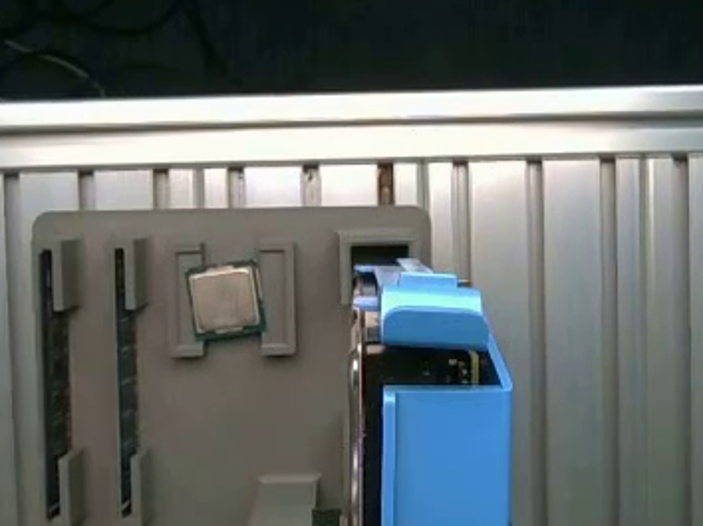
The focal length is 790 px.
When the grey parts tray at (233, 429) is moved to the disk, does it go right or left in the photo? Right.
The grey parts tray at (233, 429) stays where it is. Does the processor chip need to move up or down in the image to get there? Down.
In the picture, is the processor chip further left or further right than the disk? Left.
